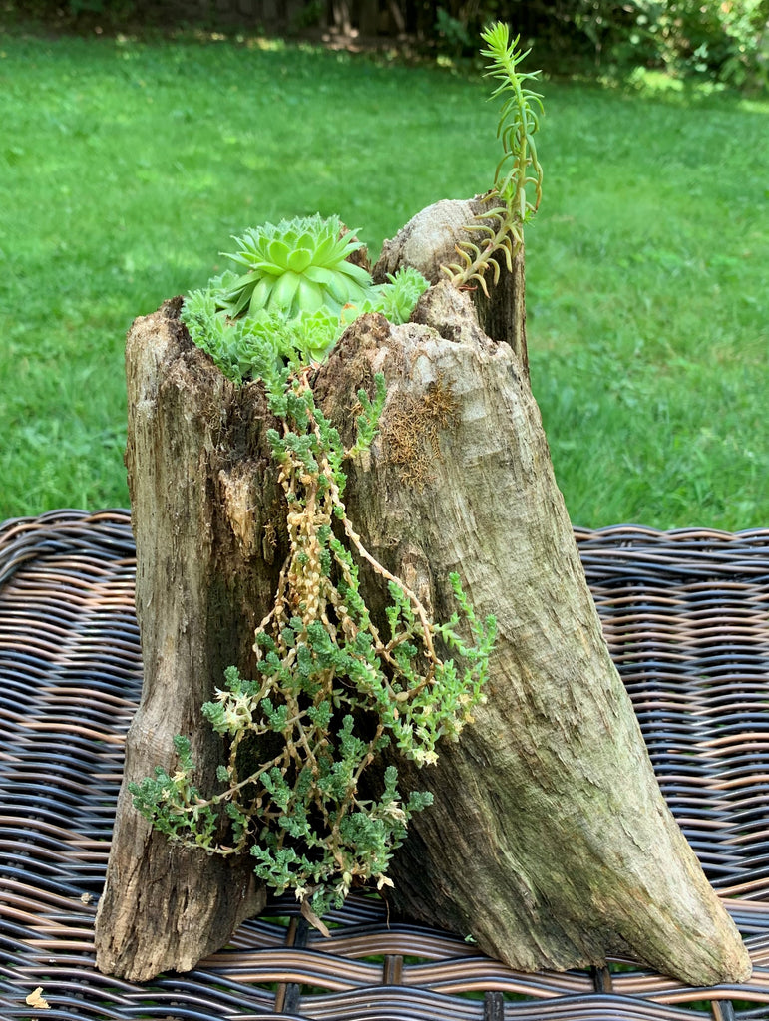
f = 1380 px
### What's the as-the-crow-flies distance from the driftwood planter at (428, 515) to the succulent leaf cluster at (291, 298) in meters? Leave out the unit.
0.111

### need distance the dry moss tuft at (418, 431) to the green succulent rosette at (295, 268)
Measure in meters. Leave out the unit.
0.098

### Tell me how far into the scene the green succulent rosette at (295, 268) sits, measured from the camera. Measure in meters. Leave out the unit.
0.584

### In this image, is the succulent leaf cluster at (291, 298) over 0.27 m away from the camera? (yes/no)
yes

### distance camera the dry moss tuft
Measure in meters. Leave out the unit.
0.540

